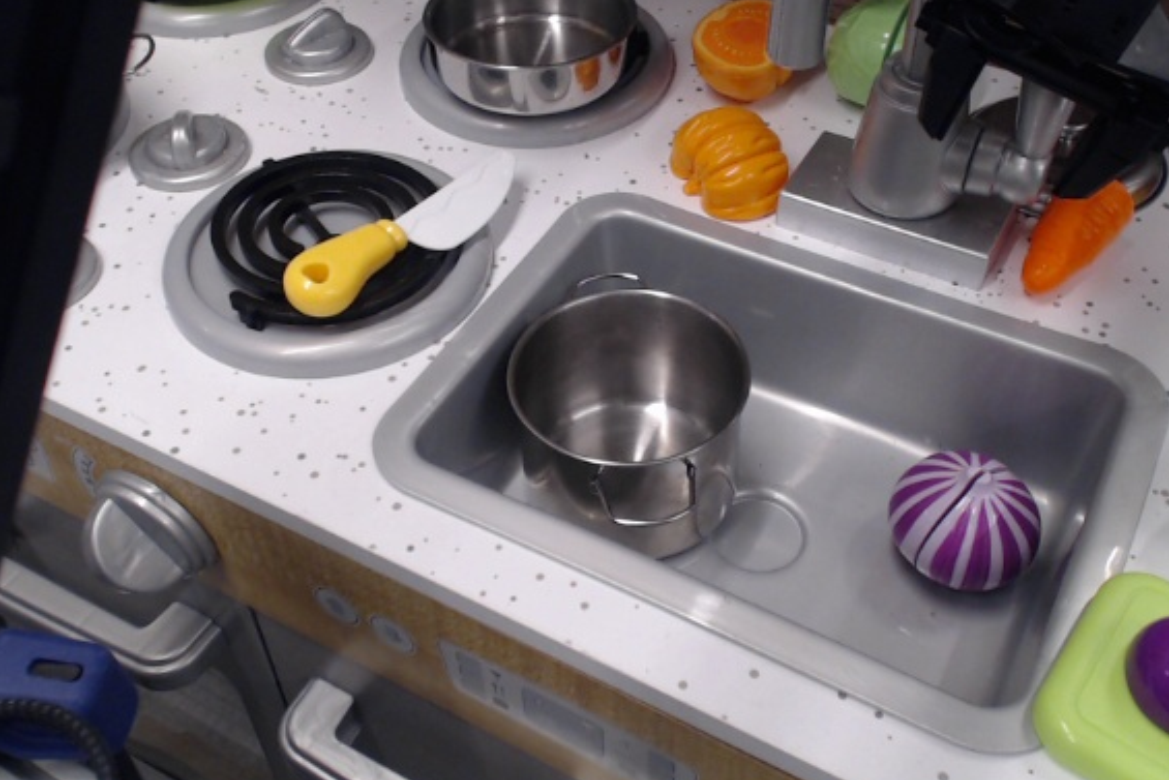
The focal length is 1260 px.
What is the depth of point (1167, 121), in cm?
41.6
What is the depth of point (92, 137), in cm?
14.4
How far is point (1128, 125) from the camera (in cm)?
41.9
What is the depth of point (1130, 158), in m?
0.429
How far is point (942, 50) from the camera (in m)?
0.432
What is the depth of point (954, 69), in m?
0.435
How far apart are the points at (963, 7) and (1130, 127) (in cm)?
6.9
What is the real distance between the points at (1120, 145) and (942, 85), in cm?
6.3
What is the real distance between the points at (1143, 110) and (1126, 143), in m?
0.013
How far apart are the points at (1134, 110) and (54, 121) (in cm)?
37.1
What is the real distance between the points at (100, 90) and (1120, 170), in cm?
37.6
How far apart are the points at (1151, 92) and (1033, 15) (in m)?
0.049
